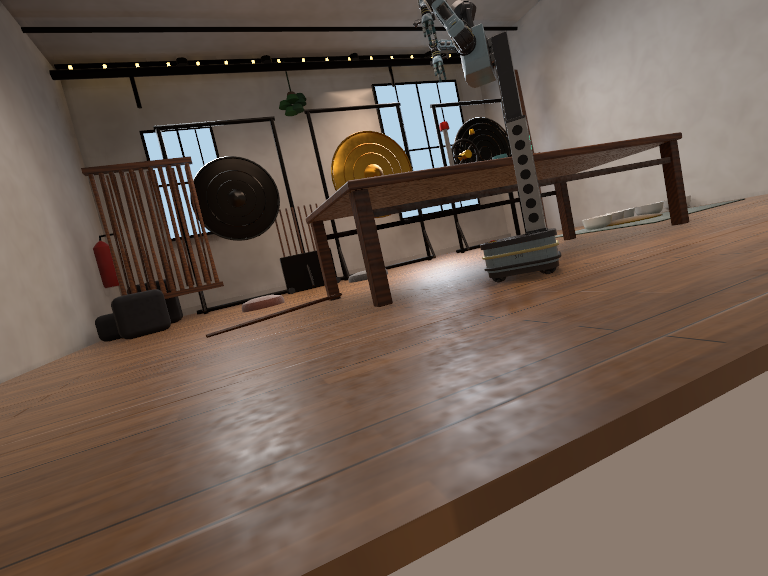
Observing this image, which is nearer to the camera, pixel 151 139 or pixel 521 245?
pixel 521 245

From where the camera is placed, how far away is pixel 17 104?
449.2 cm

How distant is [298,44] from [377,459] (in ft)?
26.296

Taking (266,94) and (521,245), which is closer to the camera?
(521,245)

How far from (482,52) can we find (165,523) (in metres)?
2.485

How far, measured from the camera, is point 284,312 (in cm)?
312.6

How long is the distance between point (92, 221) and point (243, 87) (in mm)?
3529

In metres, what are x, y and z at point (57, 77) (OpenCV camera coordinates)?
(-4.911, -3.166, 6.020)

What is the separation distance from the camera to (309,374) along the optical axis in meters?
1.272

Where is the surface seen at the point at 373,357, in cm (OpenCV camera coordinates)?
(-3.4, 22.7, 130.7)

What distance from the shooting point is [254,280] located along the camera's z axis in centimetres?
752.3

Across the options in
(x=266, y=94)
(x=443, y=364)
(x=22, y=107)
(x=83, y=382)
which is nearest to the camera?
(x=443, y=364)

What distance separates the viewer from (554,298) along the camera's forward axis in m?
1.601

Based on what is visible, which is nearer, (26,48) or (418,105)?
(26,48)

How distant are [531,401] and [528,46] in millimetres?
9025

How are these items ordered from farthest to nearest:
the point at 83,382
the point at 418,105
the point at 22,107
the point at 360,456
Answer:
the point at 418,105
the point at 22,107
the point at 83,382
the point at 360,456

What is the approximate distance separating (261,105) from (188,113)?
4.238 feet

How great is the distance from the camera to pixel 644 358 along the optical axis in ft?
2.689

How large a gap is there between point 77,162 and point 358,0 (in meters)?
5.038

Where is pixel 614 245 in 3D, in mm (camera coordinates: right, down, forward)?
(1753, -323, 3043)

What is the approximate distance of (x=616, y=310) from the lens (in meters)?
1.225

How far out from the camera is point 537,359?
37.46 inches

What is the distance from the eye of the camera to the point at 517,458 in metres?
0.570
